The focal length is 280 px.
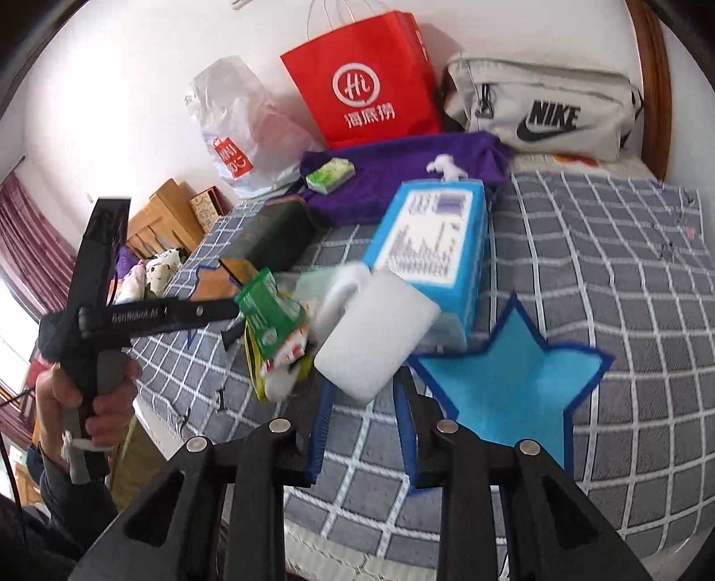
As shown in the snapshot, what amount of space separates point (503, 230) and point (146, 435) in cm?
54.5

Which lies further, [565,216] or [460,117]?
[460,117]

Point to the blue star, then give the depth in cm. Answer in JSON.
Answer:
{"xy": [514, 380], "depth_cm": 16.9}

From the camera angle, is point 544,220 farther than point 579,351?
Yes

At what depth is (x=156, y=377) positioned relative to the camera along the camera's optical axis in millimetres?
321

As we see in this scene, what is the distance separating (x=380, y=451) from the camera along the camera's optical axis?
178mm

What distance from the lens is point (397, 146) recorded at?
43.0cm

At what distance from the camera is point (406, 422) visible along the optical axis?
8.6 centimetres

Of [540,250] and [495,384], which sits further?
[540,250]

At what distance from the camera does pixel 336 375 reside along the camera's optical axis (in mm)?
104

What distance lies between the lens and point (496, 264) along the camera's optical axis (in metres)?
0.237

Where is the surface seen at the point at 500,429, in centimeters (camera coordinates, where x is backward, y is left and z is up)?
(-15.3, -9.1, -8.3)

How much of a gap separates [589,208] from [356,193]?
336mm

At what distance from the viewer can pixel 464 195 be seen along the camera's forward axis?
0.226m

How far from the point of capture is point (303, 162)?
1.514 ft

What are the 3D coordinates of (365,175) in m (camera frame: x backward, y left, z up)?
(-0.436, -0.003, 0.220)

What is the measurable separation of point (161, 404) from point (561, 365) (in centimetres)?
44.5

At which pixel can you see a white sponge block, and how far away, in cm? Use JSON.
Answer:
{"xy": [376, 333], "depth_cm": 10.6}

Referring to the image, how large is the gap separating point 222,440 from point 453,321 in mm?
239
